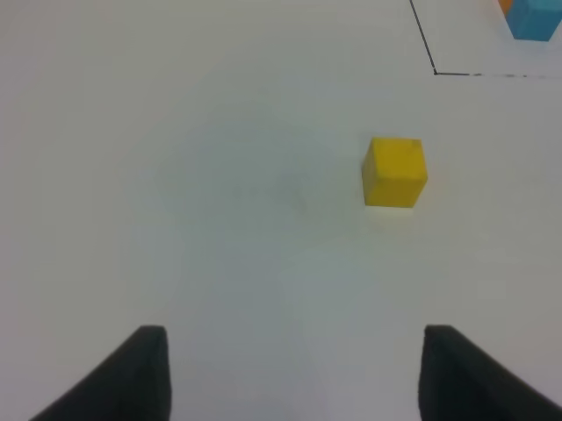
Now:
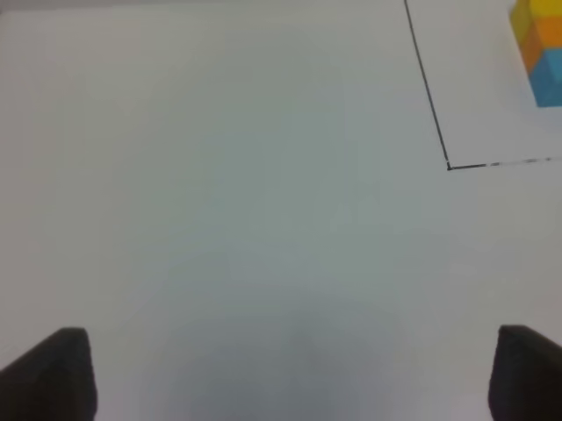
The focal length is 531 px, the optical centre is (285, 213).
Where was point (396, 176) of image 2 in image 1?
[386, 74]
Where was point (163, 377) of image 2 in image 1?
[146, 205]
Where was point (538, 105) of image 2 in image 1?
[514, 37]
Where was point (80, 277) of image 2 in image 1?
[68, 117]
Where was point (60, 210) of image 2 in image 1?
[54, 63]
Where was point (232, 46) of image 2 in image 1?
out of view
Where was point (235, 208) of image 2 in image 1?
[230, 81]
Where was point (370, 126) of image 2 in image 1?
[363, 35]
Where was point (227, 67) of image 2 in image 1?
out of view
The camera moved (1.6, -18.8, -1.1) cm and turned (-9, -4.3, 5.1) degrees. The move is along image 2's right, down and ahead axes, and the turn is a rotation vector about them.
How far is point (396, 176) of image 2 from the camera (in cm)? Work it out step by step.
In image 1: (386, 74)
Lens distortion: small
With the camera's turn undone = (386, 74) rotated by (9, 4.3, -5.1) degrees = (417, -34)
Parallax in y = -34 - 176 = -210 px
Pixels from centre = -34 - 213 = -247 px
Depth = (focal length × move down - pixels from centre × move ahead) / parallax = (531 × (-18.8) - (-247) × (-1.1)) / (-210) = (-9982.8 - 271.7) / (-210) = -10254.5 / (-210) = 48.8 cm
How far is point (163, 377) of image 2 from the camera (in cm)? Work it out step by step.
In image 1: (146, 205)
Lens distortion: small
With the camera's turn undone = (146, 205) rotated by (9, 4.3, -5.1) degrees = (182, 132)
Parallax in y = 132 - 377 = -245 px
Pixels from centre = 132 - 213 = -81 px
Depth = (focal length × move down - pixels from centre × move ahead) / parallax = (531 × (-18.8) - (-81) × (-1.1)) / (-245) = (-9982.8 - 89.1) / (-245) = -10071.9 / (-245) = 41.1 cm
